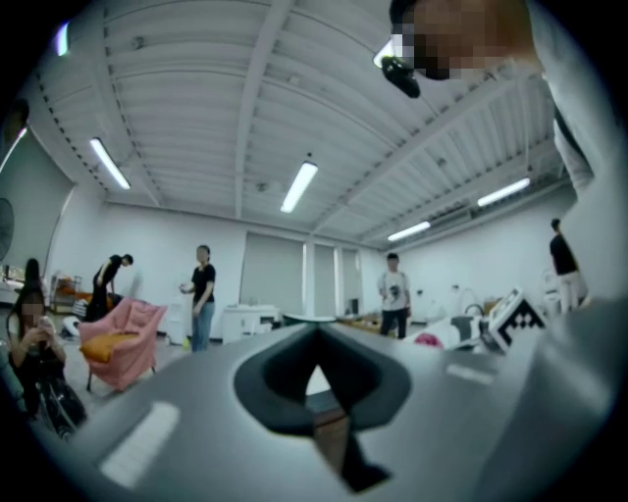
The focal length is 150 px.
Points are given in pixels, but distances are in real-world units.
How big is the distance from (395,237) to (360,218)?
1171mm

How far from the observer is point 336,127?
1415 mm

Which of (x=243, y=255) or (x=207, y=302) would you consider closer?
(x=207, y=302)

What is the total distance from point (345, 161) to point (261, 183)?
4.069 ft

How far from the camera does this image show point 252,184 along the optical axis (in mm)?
2343

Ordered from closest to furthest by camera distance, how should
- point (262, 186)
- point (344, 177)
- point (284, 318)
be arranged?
point (262, 186) < point (344, 177) < point (284, 318)

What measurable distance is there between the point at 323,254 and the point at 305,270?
751 millimetres

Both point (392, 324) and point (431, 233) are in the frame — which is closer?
point (392, 324)

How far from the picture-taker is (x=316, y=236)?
4.100m

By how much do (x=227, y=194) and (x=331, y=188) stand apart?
6.576 feet

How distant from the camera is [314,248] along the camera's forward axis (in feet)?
13.035

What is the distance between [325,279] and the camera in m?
3.955

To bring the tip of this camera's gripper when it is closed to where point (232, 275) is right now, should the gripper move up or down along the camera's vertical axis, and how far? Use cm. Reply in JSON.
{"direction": "down", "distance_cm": 44.6}

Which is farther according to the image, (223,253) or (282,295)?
(282,295)

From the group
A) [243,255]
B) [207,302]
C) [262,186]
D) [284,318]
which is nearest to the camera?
[207,302]

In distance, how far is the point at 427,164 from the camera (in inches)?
68.72

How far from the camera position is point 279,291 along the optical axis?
330.4 cm

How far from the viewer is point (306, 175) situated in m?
1.744

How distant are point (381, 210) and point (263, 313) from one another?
3262 mm

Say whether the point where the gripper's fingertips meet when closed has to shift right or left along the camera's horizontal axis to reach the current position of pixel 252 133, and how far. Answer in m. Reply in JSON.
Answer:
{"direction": "left", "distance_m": 0.763}

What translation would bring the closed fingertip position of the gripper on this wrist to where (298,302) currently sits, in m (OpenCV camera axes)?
(-0.393, 1.183, 3.344)

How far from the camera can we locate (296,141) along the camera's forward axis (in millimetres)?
1600

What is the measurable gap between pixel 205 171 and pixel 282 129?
4.780ft

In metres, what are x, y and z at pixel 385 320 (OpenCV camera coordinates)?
(1.043, 1.017, 1.951)

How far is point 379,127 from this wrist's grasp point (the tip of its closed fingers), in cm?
211.0

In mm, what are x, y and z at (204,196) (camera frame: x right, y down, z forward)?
(-2250, -1130, 2506)

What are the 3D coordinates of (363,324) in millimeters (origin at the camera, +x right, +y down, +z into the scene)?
(968, 1440, 2676)
